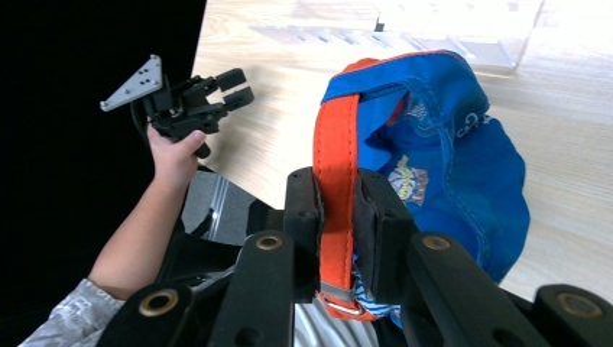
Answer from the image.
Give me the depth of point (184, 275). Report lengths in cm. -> 58.7 cm.
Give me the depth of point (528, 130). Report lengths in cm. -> 25.2 cm.
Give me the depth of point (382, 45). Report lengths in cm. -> 30.6 cm.
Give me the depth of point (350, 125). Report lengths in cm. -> 11.1 cm.
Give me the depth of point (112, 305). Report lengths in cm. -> 47.1 cm.
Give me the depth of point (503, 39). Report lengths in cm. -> 26.2 cm.
